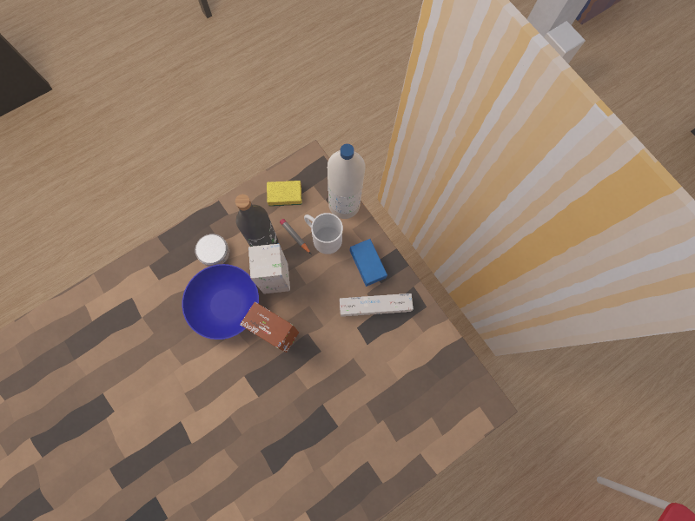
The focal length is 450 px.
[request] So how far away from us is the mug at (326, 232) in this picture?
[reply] 123.4 centimetres
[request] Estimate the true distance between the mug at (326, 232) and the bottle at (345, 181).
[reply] 24.3 centimetres
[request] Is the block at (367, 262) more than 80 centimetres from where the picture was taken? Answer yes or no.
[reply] Yes
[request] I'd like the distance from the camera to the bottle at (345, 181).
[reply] 102.0 centimetres
